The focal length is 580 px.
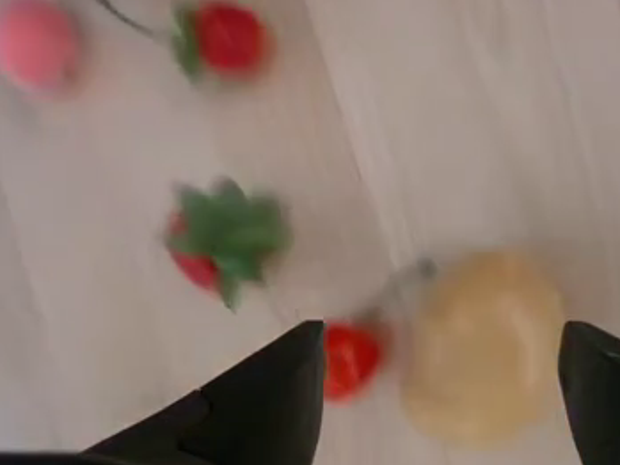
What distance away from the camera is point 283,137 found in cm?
20.6

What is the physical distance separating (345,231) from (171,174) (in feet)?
0.23

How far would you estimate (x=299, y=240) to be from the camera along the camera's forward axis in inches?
8.01

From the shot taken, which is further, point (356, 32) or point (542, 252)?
point (356, 32)

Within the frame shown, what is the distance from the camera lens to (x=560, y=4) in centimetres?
17.5

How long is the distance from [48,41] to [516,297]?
7.25 inches

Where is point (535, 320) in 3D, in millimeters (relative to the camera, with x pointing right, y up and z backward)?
(61, -24, -149)

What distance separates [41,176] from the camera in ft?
0.79

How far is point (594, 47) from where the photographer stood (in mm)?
171

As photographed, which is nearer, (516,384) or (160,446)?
(160,446)

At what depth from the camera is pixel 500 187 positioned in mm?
181

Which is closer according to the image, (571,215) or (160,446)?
(160,446)

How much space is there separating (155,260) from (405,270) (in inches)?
3.73

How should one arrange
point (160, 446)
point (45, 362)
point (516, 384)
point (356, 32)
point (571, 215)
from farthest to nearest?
point (45, 362) → point (356, 32) → point (571, 215) → point (516, 384) → point (160, 446)

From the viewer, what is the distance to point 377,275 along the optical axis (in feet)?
0.64

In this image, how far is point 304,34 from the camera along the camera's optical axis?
204 millimetres

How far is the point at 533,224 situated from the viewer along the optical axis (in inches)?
6.96

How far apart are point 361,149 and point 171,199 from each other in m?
0.07

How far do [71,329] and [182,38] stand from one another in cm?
11.9

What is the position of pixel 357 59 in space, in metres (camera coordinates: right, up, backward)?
(0.017, 0.059, -0.197)

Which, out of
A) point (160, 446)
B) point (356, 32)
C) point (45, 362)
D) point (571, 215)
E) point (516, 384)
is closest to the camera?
point (160, 446)

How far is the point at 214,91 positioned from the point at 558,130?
0.12m

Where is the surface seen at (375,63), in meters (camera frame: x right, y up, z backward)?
(0.023, 0.057, -0.195)
